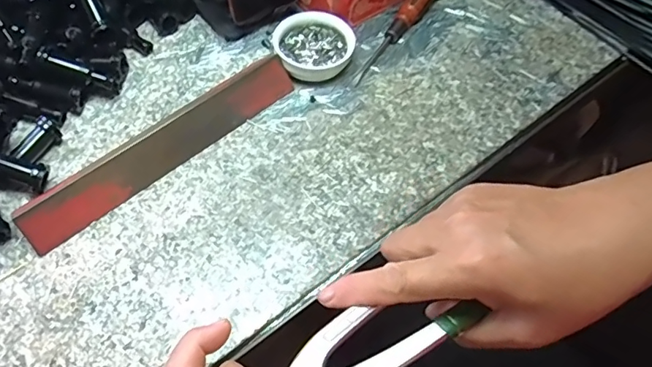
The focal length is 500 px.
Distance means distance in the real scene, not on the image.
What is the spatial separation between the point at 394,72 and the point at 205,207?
8.97 inches

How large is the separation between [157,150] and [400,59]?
0.251 meters

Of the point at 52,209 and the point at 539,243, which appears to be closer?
the point at 539,243

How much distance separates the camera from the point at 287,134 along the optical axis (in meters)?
0.440

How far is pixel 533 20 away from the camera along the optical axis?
0.555 m

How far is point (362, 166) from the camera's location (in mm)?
433

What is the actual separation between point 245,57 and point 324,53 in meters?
0.077

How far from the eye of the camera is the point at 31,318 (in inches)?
12.82

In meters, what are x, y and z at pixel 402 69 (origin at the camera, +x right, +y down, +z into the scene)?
(0.068, -0.108, 0.499)

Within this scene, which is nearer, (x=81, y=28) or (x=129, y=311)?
(x=129, y=311)

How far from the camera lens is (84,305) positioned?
1.101 feet

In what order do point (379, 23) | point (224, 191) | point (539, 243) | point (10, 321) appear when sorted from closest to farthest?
point (539, 243)
point (10, 321)
point (224, 191)
point (379, 23)

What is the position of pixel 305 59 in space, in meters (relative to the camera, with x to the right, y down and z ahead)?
(-0.022, -0.117, 0.481)

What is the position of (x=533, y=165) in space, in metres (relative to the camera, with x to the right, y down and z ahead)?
(0.350, -0.030, 0.952)

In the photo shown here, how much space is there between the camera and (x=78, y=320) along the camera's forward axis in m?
0.329

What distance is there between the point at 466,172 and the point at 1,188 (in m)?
0.385

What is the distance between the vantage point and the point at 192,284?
355 mm

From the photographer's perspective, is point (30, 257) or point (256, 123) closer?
point (30, 257)

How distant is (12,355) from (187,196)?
171mm

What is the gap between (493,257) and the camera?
9.85 inches

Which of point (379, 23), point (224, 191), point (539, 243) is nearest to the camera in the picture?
point (539, 243)

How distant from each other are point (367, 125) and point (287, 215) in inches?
4.63

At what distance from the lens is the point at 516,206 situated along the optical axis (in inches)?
10.66
